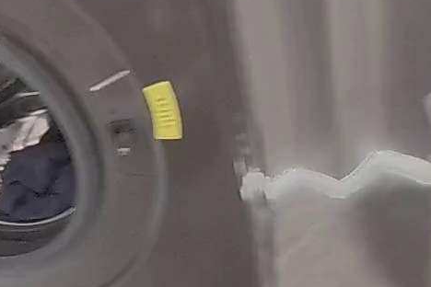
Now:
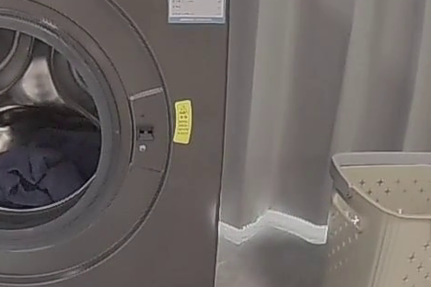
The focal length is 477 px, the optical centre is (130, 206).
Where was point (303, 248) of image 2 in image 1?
[419, 198]
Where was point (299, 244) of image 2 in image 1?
[416, 192]
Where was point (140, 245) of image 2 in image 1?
[156, 262]
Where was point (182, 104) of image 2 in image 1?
[158, 88]
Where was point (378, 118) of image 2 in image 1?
out of view
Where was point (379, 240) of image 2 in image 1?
out of view
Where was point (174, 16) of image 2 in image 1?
out of view
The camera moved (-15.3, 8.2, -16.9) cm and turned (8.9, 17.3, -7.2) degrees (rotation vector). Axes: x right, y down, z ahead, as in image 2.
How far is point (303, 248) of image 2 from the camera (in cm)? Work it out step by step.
Match in image 1: (419, 198)
Lens distortion: too large to triangulate
Depth by eye ≈ 120.0 cm
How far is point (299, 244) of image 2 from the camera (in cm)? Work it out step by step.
Match in image 1: (416, 192)
Lens distortion: too large to triangulate
Depth by eye ≈ 121.7 cm
